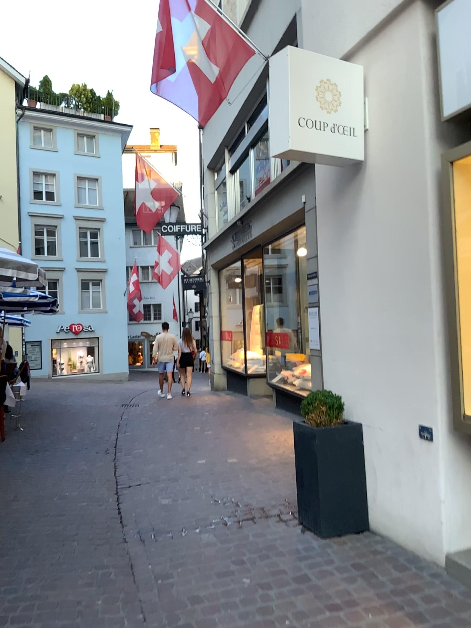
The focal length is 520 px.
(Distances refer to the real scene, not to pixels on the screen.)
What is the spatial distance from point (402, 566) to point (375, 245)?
74.0 inches

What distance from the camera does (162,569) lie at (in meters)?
3.06

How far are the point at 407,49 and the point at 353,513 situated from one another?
2863 mm

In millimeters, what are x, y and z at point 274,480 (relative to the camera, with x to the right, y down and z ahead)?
(347, 1496, 4520)

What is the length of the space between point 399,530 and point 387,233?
1.80 metres

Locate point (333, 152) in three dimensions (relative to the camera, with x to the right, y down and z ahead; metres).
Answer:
(0.61, -0.96, 3.24)

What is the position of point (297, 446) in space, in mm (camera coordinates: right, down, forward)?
(416, 930, 3504)

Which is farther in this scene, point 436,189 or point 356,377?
point 356,377

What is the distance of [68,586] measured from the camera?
113 inches

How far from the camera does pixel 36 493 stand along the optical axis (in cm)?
444

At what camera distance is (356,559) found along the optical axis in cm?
307

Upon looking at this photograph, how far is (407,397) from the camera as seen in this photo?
3051 mm

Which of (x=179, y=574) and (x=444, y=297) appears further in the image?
(x=179, y=574)

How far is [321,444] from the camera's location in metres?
3.40

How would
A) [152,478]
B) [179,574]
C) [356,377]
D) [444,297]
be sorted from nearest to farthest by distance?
[444,297], [179,574], [356,377], [152,478]

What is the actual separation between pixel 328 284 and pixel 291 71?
1.48 metres

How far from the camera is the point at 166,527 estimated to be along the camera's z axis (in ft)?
12.4

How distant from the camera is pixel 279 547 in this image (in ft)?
10.9

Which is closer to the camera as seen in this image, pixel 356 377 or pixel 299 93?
pixel 299 93

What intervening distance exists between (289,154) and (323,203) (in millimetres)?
777

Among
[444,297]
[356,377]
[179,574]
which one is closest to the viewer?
[444,297]

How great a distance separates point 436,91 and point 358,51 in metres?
0.84

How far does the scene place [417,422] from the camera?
2.97 m
